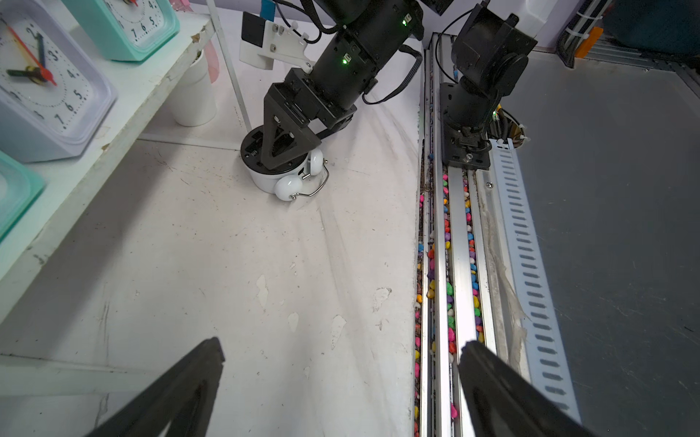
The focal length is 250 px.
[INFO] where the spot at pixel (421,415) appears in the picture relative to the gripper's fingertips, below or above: below
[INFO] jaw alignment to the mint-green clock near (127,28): left by 6.4 inches, then up by 4.8 inches
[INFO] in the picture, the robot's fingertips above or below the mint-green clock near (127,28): below
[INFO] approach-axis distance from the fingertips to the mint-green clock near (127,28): 6.3 inches
